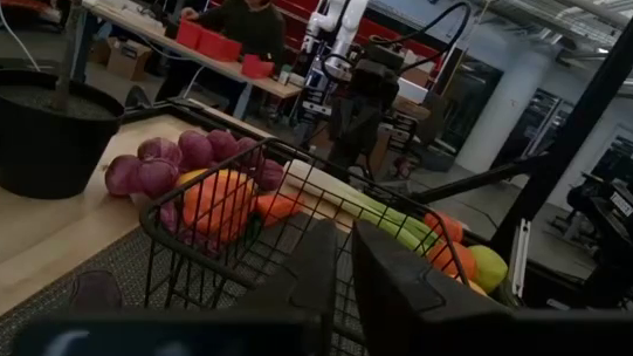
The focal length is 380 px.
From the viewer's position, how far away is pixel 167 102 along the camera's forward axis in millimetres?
760

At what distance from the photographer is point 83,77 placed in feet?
8.943

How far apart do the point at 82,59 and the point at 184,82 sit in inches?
30.30

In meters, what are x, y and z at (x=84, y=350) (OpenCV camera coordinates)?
(-0.021, 0.016, 0.034)

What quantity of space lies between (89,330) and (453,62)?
16.811 ft

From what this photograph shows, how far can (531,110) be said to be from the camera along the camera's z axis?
4665 millimetres

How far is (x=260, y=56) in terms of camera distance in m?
2.327

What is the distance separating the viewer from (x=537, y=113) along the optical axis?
465.6 centimetres

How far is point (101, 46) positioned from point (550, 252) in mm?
5212

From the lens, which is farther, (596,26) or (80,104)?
(596,26)

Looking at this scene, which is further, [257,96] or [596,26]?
[596,26]

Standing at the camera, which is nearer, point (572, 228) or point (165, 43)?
point (165, 43)

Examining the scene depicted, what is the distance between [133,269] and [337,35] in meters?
2.359

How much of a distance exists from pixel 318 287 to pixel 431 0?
5026 millimetres

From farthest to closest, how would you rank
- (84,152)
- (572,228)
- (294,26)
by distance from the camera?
(572,228) > (294,26) > (84,152)

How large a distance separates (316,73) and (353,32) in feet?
1.158

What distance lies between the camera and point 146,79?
402.1 centimetres

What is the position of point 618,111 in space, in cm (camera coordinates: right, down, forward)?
(368.1, -80.7, 458.1)

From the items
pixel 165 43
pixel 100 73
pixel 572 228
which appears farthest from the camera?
pixel 572 228

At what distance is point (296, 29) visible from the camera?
4184 millimetres

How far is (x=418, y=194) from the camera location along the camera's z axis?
2.486 feet

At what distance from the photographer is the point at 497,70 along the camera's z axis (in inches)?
182.42

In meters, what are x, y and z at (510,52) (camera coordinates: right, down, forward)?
(2.361, -1.531, 4.572)
